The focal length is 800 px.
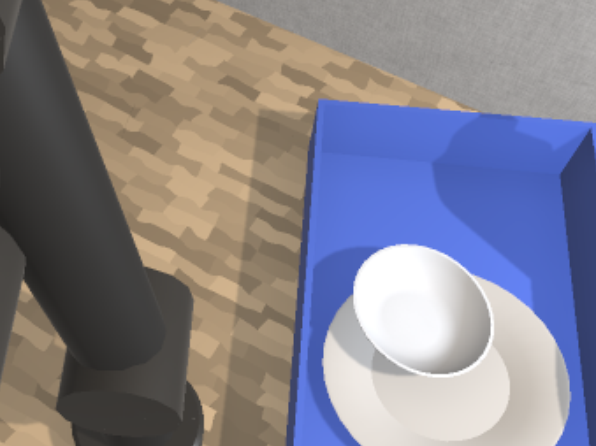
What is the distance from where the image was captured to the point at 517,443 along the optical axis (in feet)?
2.304

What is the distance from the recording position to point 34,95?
305mm

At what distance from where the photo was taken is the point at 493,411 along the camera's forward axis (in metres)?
0.725

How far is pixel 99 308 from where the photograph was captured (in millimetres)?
427

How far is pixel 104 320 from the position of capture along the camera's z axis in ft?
1.437

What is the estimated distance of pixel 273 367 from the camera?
72.9cm

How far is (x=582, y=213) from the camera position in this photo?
2.676 feet

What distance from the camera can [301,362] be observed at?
65.4cm
